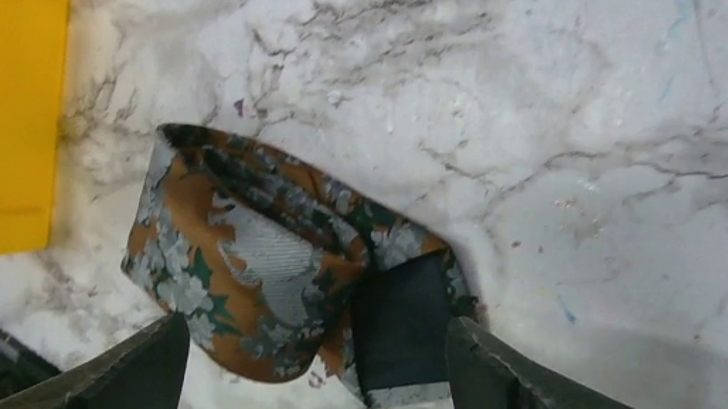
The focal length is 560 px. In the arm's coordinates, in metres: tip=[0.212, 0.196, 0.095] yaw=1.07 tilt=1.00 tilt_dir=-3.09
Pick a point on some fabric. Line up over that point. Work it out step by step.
Fabric: at (251, 242)
Spot straight below the gripper: (450, 296)
Error right in the image ~ -0.053 m
Error up in the image ~ 0.021 m
Image right, in the arm's axes = (cos(yaw), sin(yaw)) = (cos(1.07), sin(1.07)) = (0.480, 0.877)
Image up, in the arm's axes = (-sin(yaw), cos(yaw)) = (-0.877, 0.480)
Move = error right * image right + error up * image up = -0.053 * (0.480, 0.877) + 0.021 * (-0.877, 0.480) = (-0.044, -0.036) m
New position = tip + move = (0.212, 0.196) + (-0.044, -0.036) = (0.168, 0.160) m
Length of the move = sqrt((-0.044)**2 + (-0.036)**2) = 0.057 m
Already lined up (within 0.02 m)? 0.057 >= 0.02, so no
